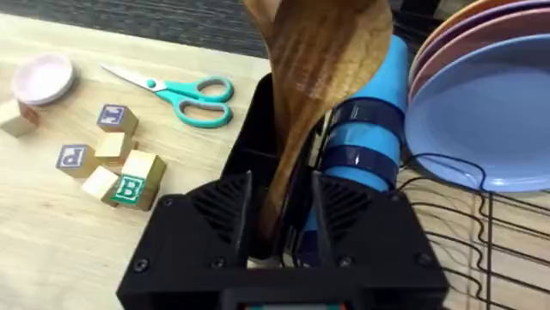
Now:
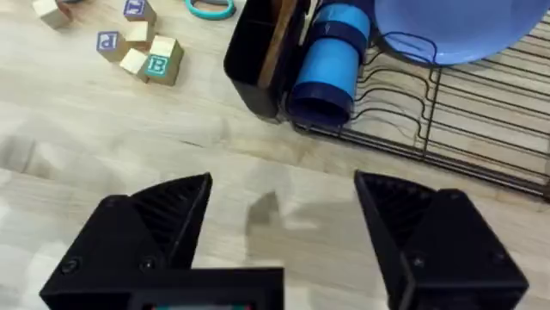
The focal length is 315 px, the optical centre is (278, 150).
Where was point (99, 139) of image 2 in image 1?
[41, 285]
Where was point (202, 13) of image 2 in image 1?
[192, 120]
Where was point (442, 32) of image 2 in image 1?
[490, 153]
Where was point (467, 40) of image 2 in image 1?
[524, 164]
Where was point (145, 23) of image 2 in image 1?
[121, 135]
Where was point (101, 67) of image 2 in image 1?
[63, 184]
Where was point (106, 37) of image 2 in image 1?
[72, 151]
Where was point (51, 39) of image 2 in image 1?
[8, 148]
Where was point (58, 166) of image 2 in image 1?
out of view
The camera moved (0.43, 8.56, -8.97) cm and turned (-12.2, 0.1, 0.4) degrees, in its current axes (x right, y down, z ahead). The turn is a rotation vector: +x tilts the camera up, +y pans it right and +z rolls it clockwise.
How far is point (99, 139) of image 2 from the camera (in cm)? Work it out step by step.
In image 1: (41, 285)
Lens distortion: small
With the camera's turn undone = (41, 285) rotated by (12.2, -0.1, -0.4) degrees = (56, 213)
Disparity in y = 213 − 139 = 74 px
Pixels from centre = 213 − 150 = 63 px
Depth = (focal length × move down − pixels from centre × move ahead) ÷ disparity = (315 × 8.56 − 63 × (-8.97)) ÷ 74 = (2696.4 − (-565.11)) ÷ 74 = 3261.51 ÷ 74 = 44.1 cm
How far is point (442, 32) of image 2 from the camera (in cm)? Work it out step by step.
In image 1: (490, 153)
Lens distortion: small
With the camera's turn undone = (490, 153) rotated by (12.2, -0.1, -0.4) degrees = (494, 84)
Disparity in x = 494 − 442 = 52 px
Pixels from centre = 494 − 278 = 216 px
Depth = (focal length × move right − pixels from centre × move ahead) ÷ disparity = (315 × 0.43 − 216 × (-8.97)) ÷ 52 = (135.45 − (-1937.52)) ÷ 52 = 2072.97 ÷ 52 = 39.9 cm
